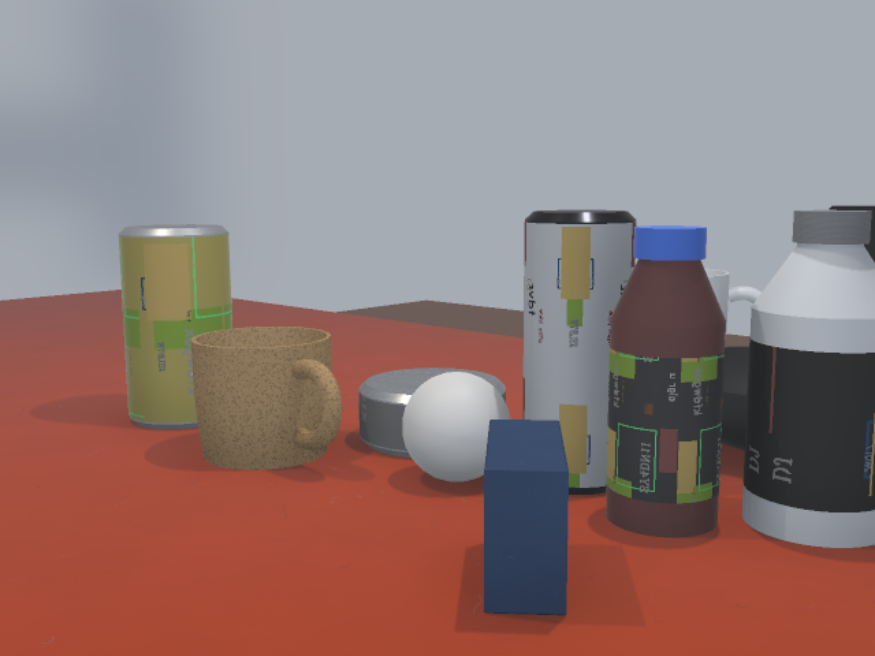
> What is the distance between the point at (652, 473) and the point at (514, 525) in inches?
3.8
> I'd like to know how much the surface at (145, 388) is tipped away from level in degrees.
90
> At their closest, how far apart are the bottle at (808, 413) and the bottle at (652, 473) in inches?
0.5
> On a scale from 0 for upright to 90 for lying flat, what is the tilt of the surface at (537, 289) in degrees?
0
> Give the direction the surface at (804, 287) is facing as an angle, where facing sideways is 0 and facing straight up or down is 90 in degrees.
33
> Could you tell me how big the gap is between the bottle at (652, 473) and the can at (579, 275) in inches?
0.4
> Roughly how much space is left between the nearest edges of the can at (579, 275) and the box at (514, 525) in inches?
2.3
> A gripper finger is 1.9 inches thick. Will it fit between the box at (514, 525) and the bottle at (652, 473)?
no
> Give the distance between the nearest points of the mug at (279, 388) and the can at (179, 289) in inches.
1.3
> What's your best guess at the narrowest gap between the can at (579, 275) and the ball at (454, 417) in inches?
0.2
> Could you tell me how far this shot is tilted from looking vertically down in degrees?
81
